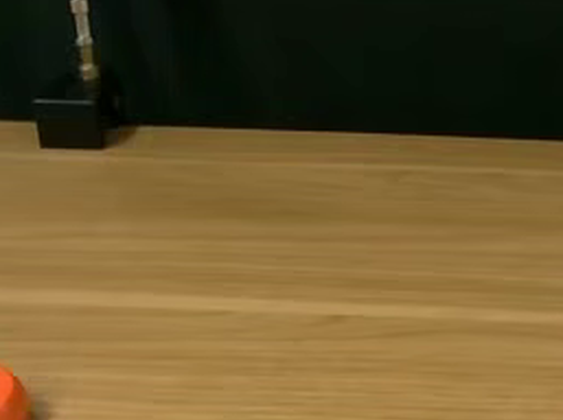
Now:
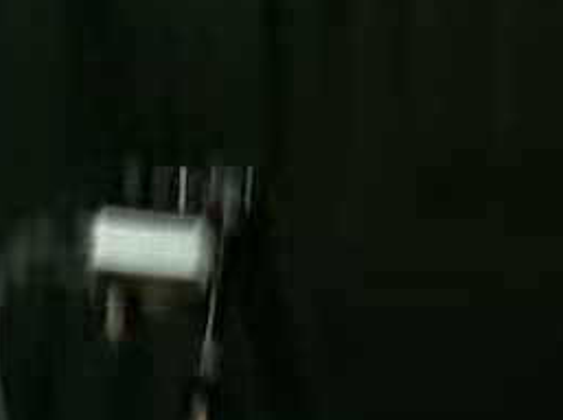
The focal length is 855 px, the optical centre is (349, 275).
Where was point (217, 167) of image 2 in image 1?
out of view
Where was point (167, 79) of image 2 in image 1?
out of view
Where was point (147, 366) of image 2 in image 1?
out of view
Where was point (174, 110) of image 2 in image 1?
out of view
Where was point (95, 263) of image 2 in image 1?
out of view
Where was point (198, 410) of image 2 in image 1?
out of view
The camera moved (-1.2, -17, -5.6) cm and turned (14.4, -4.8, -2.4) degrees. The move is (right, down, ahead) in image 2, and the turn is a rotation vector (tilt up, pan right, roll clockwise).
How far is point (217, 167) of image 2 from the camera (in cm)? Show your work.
In image 1: out of view, so can't triangulate
Depth ≈ 73.8 cm
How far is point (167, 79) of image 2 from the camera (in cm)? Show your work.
In image 1: out of view, so can't triangulate
Depth ≈ 72.4 cm
